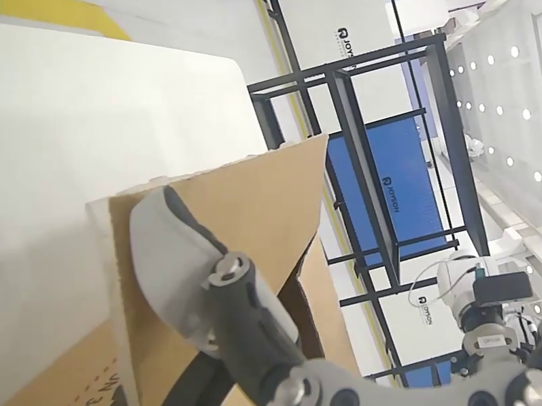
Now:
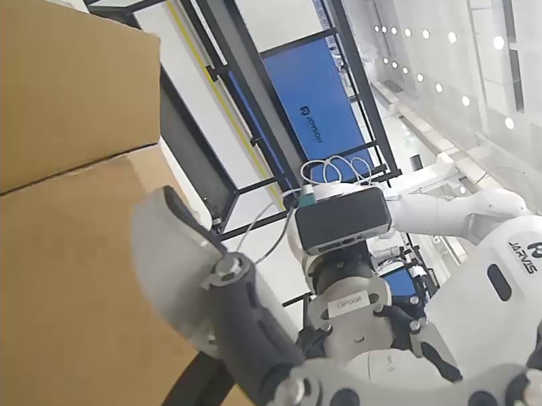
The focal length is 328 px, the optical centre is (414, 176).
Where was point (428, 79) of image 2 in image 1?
[499, 153]
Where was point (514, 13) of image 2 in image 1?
out of view
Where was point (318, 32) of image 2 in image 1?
[408, 111]
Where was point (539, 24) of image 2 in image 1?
out of view
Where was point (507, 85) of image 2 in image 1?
out of view
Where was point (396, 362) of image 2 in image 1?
out of view
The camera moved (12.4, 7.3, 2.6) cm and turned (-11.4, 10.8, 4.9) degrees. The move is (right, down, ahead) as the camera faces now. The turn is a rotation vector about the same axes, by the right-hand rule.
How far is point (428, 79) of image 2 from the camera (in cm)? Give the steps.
Same point in image 1: (499, 153)
Lens distortion: small
With the camera's turn undone = (499, 153) rotated by (11.4, -10.8, -4.9) degrees = (432, 83)
Disparity in x = 432 - 428 = 4 px, too small to triangulate
Estimated depth ≈ 817.4 cm
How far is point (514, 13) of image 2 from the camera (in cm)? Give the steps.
Same point in image 1: out of view, so can't triangulate
Estimated depth ≈ 575.7 cm
